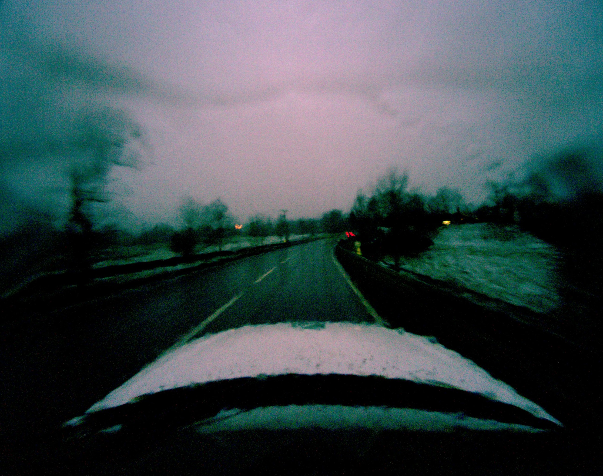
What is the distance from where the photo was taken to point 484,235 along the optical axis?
44757 mm

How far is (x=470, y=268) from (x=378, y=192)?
1428cm

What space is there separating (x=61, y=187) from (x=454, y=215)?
71797 millimetres

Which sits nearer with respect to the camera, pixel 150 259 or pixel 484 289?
pixel 150 259

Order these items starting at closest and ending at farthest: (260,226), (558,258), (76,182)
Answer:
(558,258)
(76,182)
(260,226)

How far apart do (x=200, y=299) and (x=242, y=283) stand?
1.70m

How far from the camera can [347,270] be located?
10.9 meters

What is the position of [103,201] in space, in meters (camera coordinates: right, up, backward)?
(-22.85, 3.95, -25.52)

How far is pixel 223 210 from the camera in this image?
180 feet

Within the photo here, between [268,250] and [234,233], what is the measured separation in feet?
103

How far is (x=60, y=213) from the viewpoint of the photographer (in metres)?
20.1

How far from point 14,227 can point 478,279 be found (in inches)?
1121

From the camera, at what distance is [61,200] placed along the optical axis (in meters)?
20.7

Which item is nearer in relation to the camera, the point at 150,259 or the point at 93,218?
the point at 150,259

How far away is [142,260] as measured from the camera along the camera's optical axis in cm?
782

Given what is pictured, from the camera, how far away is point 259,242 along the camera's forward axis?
3600cm

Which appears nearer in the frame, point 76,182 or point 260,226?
point 76,182

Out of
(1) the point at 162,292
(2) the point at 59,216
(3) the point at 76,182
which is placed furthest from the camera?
(3) the point at 76,182

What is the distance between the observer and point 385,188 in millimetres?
18567

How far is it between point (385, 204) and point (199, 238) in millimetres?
17377

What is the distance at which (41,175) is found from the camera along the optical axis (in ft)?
64.1

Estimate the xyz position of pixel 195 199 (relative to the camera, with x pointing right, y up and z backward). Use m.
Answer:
(-10.32, 3.38, -21.05)

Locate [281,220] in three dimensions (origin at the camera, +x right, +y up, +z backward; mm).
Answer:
(-5492, 3475, -50476)
